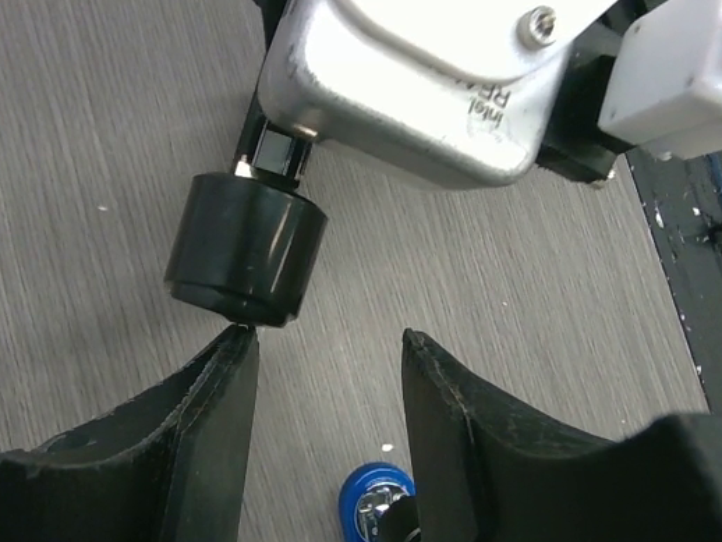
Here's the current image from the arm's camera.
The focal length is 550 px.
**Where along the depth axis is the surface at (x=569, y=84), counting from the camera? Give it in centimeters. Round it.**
8 centimeters

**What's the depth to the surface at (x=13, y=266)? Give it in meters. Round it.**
0.23 meters

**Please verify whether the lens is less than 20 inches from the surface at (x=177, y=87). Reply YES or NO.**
YES

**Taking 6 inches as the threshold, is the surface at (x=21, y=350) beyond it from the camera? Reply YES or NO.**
YES

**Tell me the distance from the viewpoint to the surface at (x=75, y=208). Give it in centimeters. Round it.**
24 centimeters

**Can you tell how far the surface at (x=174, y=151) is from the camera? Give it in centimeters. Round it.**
26 centimeters

